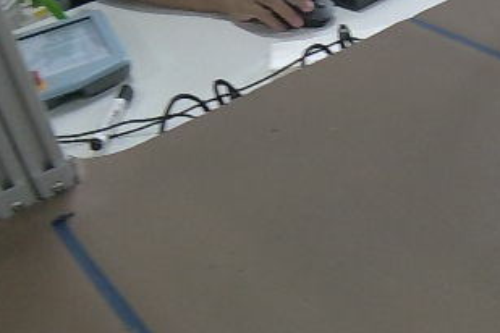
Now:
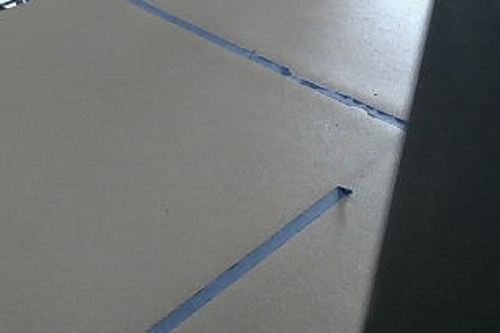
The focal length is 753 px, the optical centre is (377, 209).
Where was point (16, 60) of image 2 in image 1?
[353, 97]
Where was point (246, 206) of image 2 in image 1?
out of view
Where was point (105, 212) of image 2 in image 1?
[451, 241]
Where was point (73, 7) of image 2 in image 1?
[396, 45]
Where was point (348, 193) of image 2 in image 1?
out of view
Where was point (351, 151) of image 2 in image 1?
out of view
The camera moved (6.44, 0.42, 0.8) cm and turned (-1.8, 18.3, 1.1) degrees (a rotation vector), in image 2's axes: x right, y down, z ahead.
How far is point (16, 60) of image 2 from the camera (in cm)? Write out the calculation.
Match in image 1: (353, 97)
Lens distortion: small
With the camera's turn undone = (353, 97) rotated by (1.8, -18.3, -1.1) degrees = (98, 67)
Disparity in x = 98 - 16 = 82 px
Pixels from centre = 98 - 377 = -279 px
Depth = (focal length · move right - pixels from centre · move ahead) / disparity = (753 · 6.44 - (-279) · 0.8) / 82 = (4849.32 - (-223.2)) / 82 = 5072.52 / 82 = 61.9 cm
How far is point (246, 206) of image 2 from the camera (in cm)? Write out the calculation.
Match in image 1: out of view, so can't triangulate
Depth ≈ 49.6 cm
